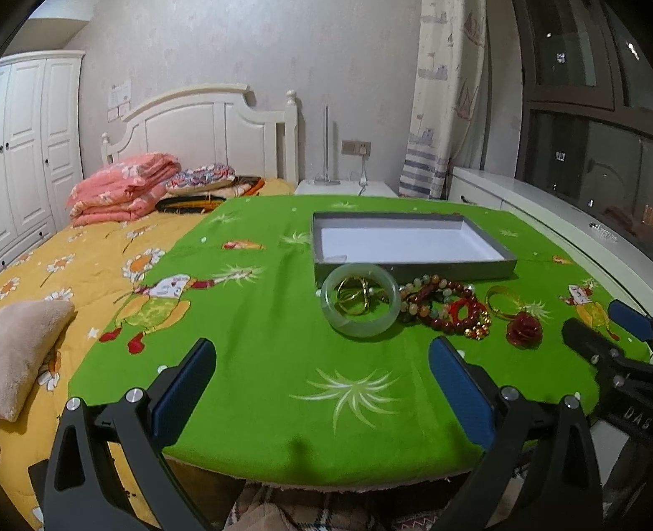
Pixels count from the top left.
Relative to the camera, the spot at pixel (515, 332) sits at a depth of 21 cm.
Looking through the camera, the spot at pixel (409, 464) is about 13 cm away.
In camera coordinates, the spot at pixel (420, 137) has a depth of 112 cm.
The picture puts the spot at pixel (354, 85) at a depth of 125 cm.
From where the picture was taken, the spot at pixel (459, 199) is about 95 cm away.
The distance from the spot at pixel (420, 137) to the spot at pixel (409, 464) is 133 cm.
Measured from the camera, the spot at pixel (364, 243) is 39 cm away.
